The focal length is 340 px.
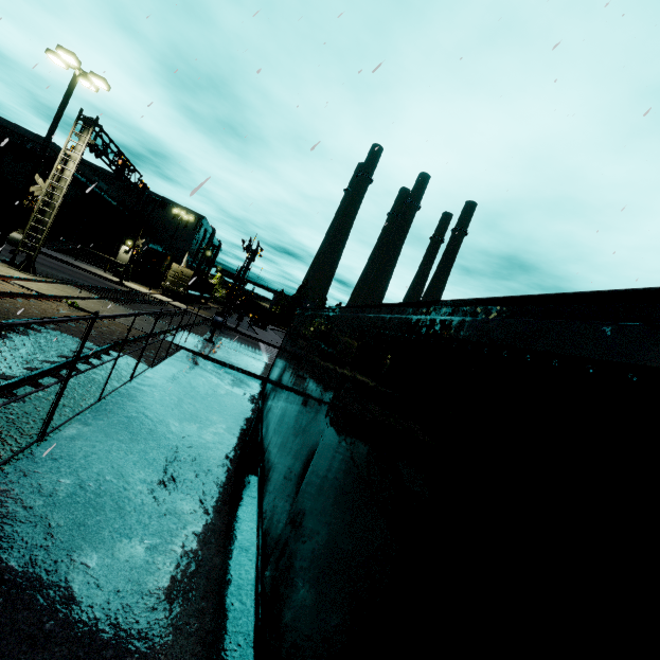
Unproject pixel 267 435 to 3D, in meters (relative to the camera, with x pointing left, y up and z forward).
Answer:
(1.11, -1.88, 5.99)

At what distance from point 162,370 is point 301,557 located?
1071cm

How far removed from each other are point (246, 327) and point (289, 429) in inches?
1924

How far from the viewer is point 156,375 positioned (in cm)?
1076

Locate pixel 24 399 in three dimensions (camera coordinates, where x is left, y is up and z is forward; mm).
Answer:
(5359, -1230, 5897)

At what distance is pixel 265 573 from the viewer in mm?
3057

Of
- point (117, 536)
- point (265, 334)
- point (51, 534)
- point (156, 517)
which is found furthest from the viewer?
point (265, 334)

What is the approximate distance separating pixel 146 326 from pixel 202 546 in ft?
48.2

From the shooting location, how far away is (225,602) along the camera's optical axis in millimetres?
4257

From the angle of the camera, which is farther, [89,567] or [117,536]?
[117,536]

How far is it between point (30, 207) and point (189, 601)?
21.0 m

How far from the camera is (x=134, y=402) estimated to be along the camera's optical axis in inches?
319

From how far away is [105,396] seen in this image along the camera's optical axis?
7.51 meters

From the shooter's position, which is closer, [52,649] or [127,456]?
[52,649]

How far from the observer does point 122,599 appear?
3753 mm

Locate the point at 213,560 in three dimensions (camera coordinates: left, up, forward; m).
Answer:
(1.67, -3.30, 4.83)

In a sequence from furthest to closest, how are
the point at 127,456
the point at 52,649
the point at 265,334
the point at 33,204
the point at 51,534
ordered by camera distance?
the point at 265,334 > the point at 33,204 > the point at 127,456 > the point at 51,534 > the point at 52,649

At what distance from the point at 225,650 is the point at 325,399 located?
9.79 ft

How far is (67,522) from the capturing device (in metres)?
4.12

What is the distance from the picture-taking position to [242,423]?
1077cm

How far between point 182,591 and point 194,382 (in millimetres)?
8767

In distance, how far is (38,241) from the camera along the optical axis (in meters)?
17.6

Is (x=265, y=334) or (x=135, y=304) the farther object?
(x=265, y=334)
